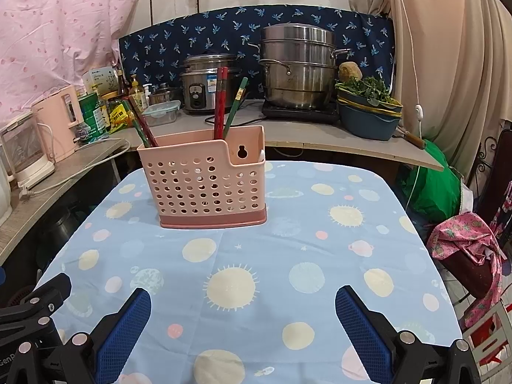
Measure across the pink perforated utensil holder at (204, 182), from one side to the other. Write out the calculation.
True size ≈ 16.0 cm
Edge pixels: (200, 130), (207, 228)
Size in the image = √((207 − 200)² + (228 − 130)²) = 98 px
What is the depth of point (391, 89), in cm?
75.0
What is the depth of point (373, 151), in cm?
55.6
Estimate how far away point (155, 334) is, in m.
0.235
